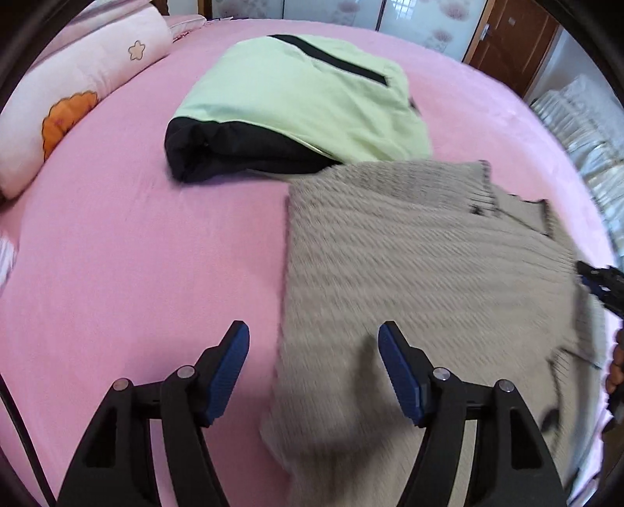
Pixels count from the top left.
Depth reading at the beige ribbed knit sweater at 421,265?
0.152m
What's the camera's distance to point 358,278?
0.146m
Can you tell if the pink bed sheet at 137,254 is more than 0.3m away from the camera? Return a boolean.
false
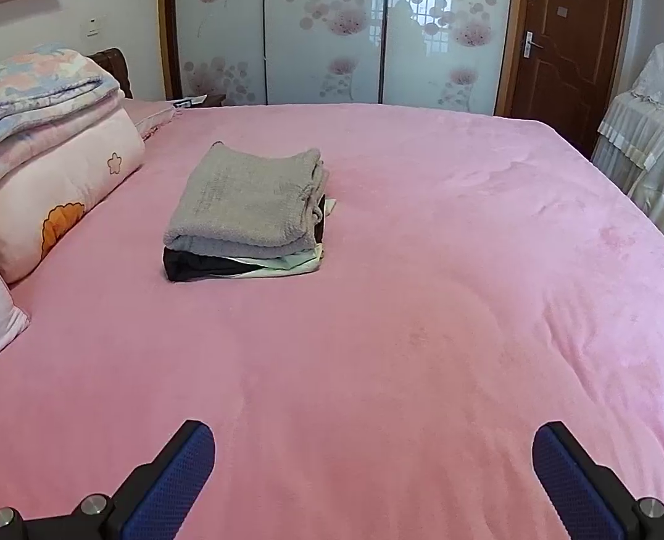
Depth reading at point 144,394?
0.404m
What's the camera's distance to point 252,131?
1.260m
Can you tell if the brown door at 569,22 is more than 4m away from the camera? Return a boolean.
false
